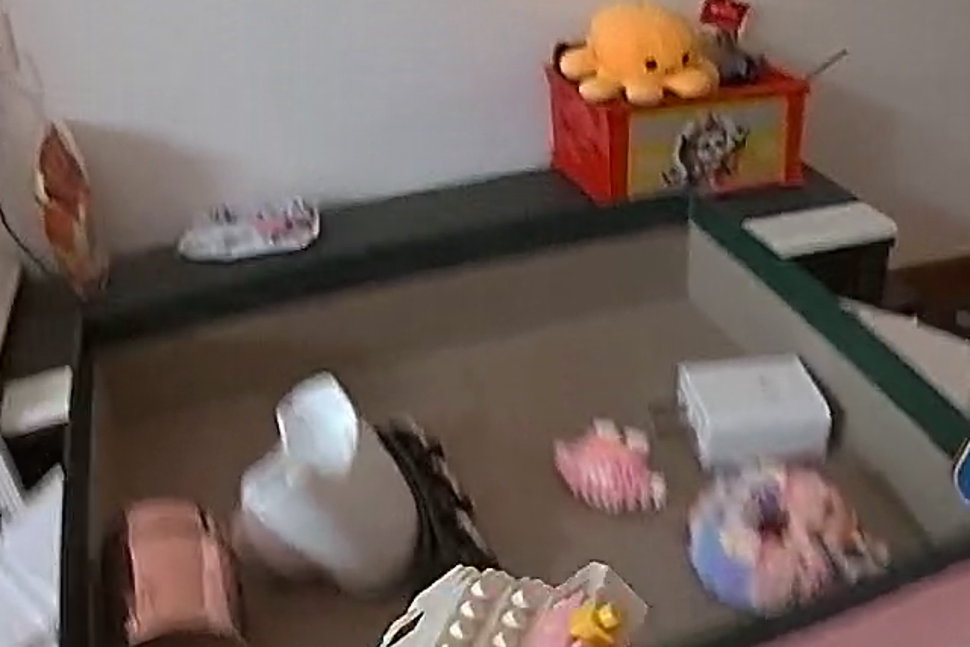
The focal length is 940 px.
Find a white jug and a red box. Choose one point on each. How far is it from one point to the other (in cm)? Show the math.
White jug: pixel (331, 506), depth ≈ 27.6 cm
Red box: pixel (743, 138), depth ≈ 121.6 cm
Gap across the image ≈ 61.4 cm
Depth gap = 121.6 − 27.6 = 94.0 cm
Straight-line distance = √(gap across the image² + depth gap²) = √(61.4² + 94.0²) = 112.3 cm
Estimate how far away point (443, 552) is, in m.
0.30
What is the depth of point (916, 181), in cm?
162.6
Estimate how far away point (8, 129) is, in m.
1.11
